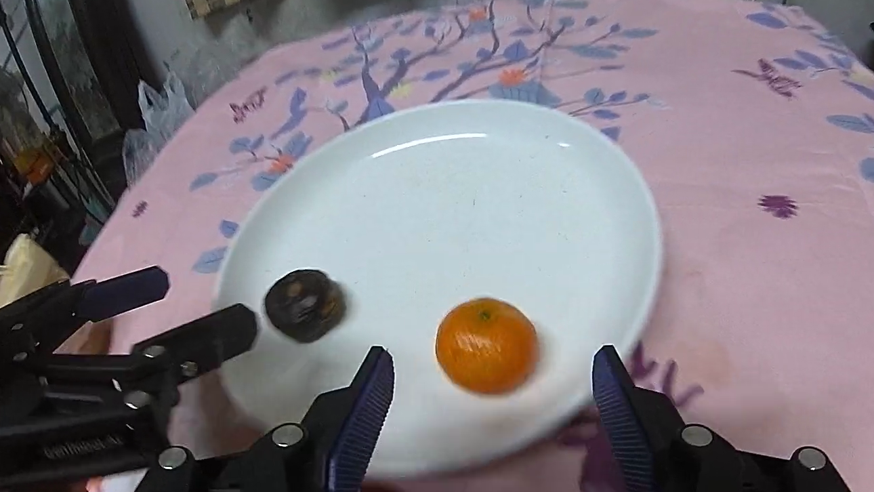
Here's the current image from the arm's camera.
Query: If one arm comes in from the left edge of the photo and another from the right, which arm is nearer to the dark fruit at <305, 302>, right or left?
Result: left
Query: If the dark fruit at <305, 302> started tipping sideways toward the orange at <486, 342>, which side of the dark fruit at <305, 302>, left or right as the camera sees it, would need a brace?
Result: right
